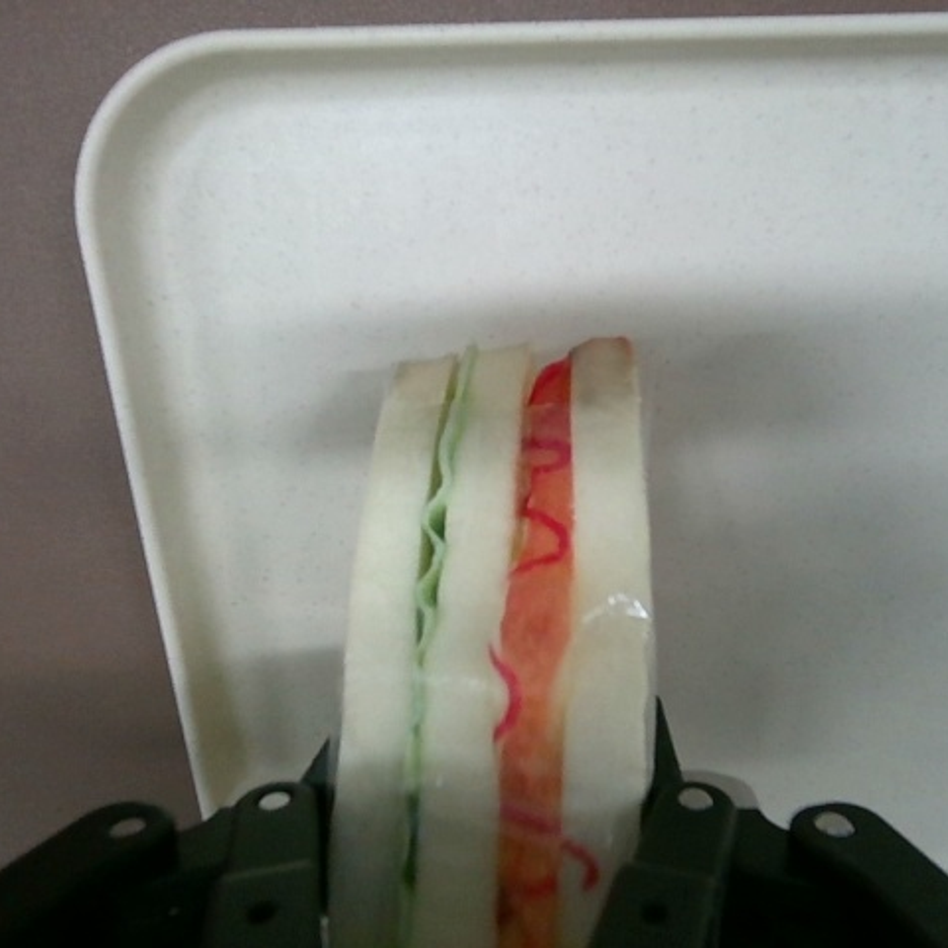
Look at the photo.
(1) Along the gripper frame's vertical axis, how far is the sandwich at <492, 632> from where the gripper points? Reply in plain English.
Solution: The TCP, moving up or down in the tool frame to center on the sandwich at <492, 632>, needs to go 0.038 m up.
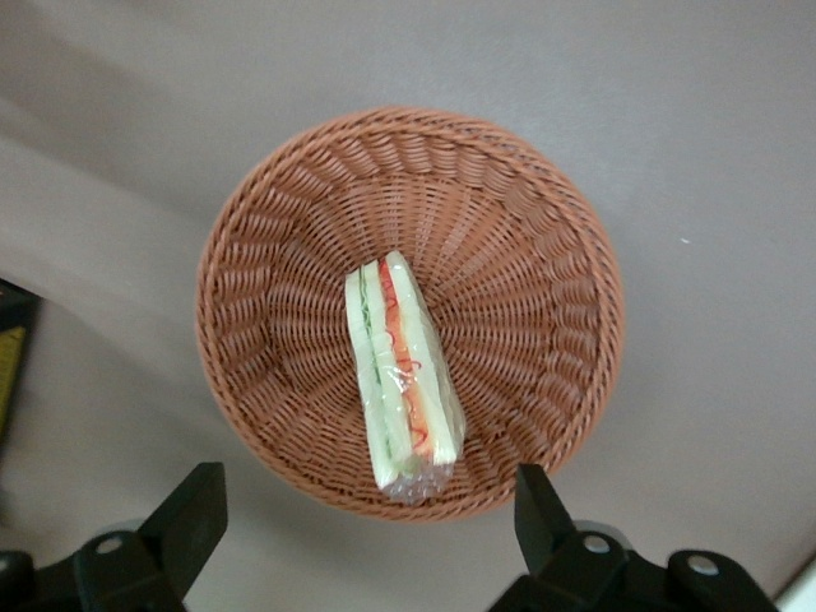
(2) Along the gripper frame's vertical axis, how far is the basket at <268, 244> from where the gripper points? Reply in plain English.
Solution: The TCP, moving up or down in the tool frame to center on the basket, needs to go 0.068 m up.
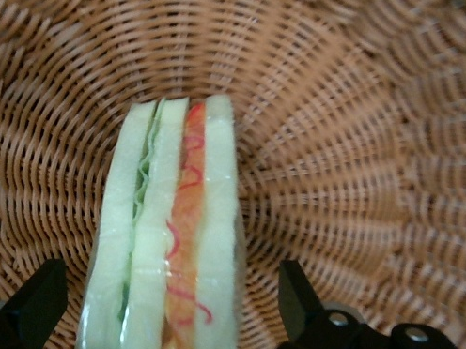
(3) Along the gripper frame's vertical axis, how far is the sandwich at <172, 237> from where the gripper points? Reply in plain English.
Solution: The TCP, moving up or down in the tool frame to center on the sandwich at <172, 237>, needs to go 0.029 m up.
